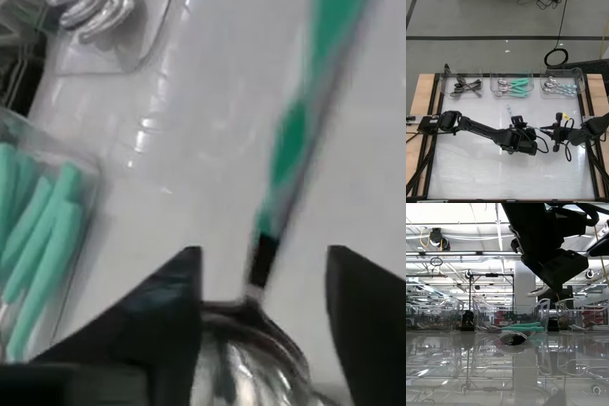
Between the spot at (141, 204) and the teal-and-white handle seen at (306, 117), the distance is 12.0cm.
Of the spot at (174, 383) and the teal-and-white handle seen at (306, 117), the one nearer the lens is the spot at (174, 383).
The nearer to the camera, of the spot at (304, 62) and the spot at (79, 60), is the spot at (304, 62).
